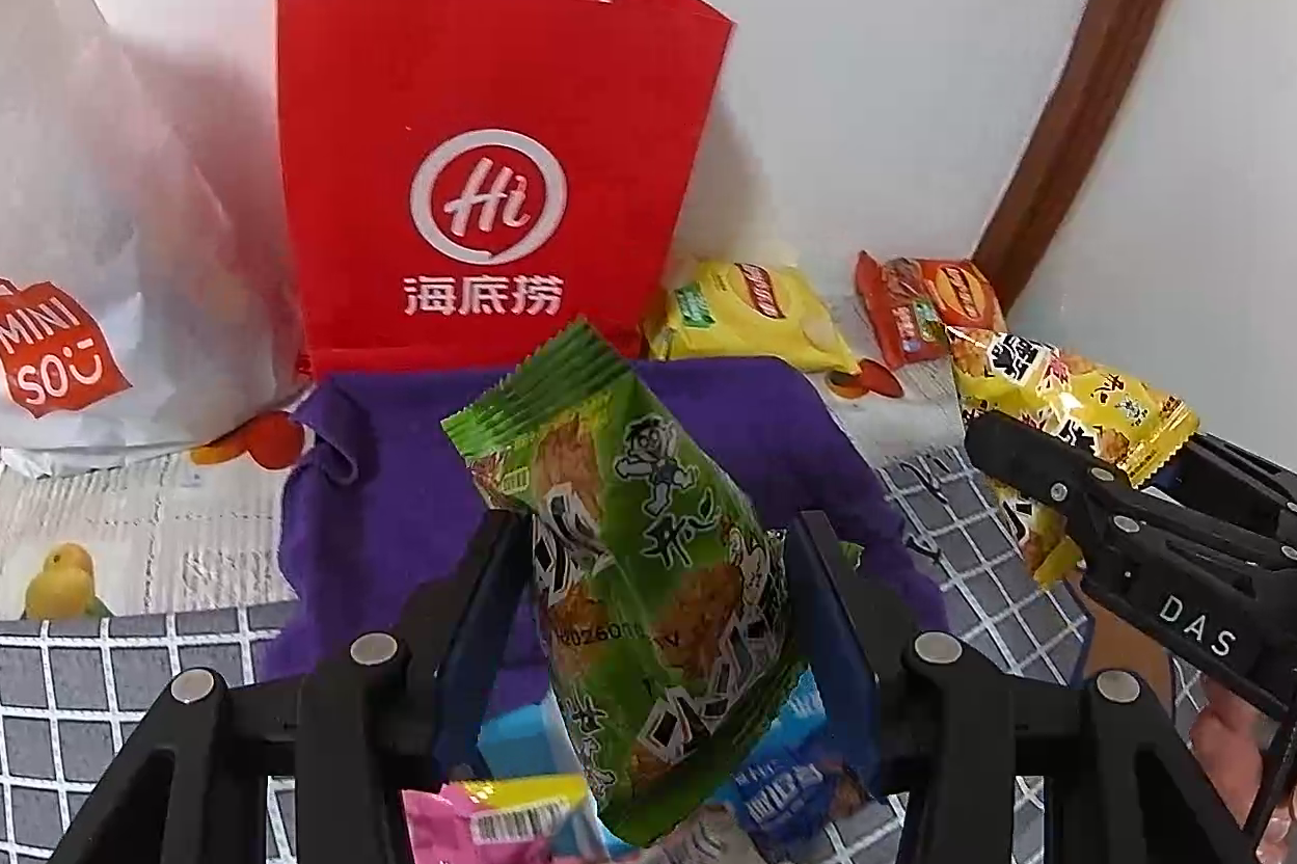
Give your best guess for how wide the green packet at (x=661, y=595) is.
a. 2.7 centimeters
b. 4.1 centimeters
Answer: b. 4.1 centimeters
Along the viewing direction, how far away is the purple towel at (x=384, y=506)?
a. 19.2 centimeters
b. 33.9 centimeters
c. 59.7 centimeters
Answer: b. 33.9 centimeters
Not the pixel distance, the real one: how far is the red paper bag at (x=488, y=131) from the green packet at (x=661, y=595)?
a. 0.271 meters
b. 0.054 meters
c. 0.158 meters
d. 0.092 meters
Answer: a. 0.271 meters
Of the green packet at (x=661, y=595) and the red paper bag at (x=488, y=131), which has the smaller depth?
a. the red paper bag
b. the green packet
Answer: b. the green packet
